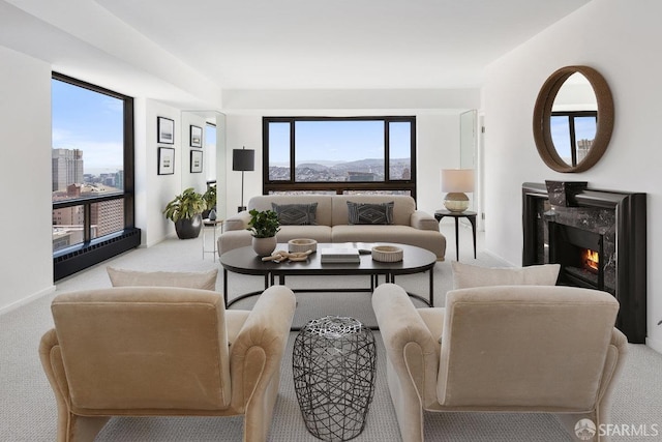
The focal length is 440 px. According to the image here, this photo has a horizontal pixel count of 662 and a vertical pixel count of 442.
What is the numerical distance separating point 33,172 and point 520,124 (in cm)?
480

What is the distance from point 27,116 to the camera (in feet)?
12.7

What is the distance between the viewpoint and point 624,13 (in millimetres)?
3041

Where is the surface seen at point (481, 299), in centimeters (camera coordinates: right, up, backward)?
(51, -27, -150)

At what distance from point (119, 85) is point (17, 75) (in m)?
1.69

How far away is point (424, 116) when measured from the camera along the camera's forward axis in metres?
8.53

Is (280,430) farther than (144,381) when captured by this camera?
Yes

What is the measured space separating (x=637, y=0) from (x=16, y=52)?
470cm

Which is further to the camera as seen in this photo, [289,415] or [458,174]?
[458,174]

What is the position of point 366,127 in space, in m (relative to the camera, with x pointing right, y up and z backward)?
(0.70, 1.83, -8.68)

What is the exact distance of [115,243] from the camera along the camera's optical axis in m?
5.79

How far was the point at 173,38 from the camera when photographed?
4.59 meters

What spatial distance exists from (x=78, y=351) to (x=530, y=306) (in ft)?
5.12

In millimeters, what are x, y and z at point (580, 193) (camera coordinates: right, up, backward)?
(1962, 219, -3473)

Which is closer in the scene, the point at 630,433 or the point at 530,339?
the point at 530,339

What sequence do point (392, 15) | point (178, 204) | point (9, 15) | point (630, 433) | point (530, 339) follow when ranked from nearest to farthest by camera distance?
1. point (530, 339)
2. point (630, 433)
3. point (9, 15)
4. point (392, 15)
5. point (178, 204)

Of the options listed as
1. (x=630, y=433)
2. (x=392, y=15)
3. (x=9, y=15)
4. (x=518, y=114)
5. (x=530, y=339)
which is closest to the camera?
(x=530, y=339)

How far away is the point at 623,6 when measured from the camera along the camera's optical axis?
3.05 m

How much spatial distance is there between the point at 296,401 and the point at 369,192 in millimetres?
6724

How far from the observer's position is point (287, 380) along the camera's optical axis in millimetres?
2455

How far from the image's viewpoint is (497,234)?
557 centimetres

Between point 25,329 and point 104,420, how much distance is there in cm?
179

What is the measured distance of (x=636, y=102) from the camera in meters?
2.93
